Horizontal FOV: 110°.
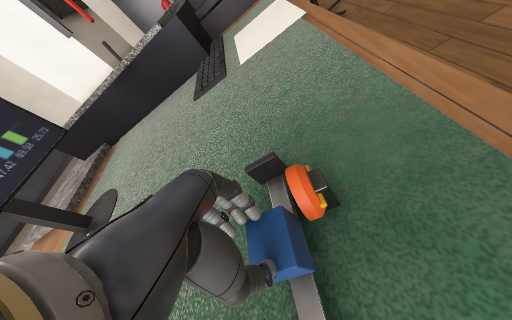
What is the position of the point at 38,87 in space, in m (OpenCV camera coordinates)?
(-3.272, -1.091, 2.714)

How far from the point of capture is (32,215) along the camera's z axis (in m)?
0.593

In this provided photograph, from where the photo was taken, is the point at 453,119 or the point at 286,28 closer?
the point at 453,119

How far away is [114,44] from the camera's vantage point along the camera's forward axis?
4.685ft

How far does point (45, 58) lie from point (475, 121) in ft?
6.646

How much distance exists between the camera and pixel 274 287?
0.785ft

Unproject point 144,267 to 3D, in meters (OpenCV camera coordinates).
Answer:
(-0.039, 0.037, 0.063)

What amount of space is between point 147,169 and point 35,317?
0.752m

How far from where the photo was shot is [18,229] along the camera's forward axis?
7.360ft

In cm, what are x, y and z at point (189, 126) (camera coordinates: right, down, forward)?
(-25.0, -12.6, 67.9)

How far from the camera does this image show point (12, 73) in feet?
8.327

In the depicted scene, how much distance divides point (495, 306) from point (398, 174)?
0.129 metres

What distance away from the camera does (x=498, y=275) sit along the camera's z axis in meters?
0.150

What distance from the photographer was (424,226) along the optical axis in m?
0.189

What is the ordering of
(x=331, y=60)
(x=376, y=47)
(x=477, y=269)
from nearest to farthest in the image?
(x=477, y=269), (x=376, y=47), (x=331, y=60)

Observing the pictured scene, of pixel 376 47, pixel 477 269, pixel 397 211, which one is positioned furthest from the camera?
pixel 376 47

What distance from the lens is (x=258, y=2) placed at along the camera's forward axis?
1.061 meters

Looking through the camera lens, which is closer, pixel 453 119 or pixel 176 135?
pixel 453 119

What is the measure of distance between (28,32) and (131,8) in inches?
32.09

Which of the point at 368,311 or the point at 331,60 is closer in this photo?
the point at 368,311

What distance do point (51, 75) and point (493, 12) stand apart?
2814 millimetres

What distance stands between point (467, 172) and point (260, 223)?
0.744ft

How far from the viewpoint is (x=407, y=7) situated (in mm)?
1420
